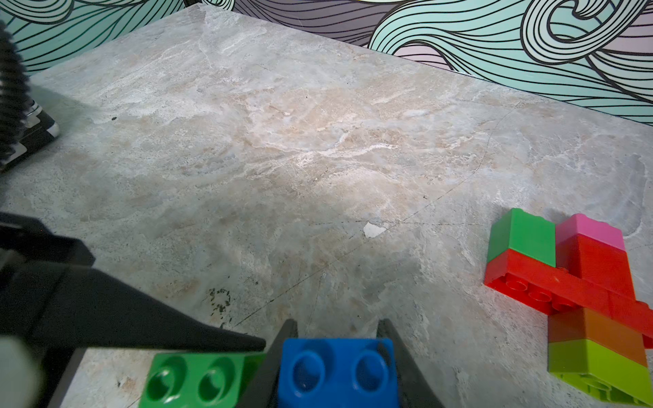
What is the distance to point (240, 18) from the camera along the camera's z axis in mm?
435

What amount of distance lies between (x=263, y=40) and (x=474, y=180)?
1.281 ft

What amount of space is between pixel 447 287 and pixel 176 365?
181 mm

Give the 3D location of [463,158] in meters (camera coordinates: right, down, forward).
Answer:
(0.150, -0.047, 0.264)

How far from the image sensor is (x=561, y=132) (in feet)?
0.98

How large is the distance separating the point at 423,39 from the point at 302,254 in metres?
0.40

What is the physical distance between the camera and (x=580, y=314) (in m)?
0.15

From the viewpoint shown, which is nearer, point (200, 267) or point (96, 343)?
point (96, 343)

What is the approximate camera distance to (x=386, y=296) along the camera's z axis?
18.0cm

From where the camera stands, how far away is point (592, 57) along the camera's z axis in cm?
31.0

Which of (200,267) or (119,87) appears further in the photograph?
(119,87)

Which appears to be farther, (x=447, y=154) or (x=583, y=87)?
(x=583, y=87)

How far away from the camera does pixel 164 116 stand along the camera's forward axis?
0.920ft

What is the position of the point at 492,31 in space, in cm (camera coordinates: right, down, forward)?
(23.9, -23.8, 34.3)

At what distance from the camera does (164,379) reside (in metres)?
0.08

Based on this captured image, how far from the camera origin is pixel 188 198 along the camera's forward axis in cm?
22.0

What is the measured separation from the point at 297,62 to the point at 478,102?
27.5 centimetres
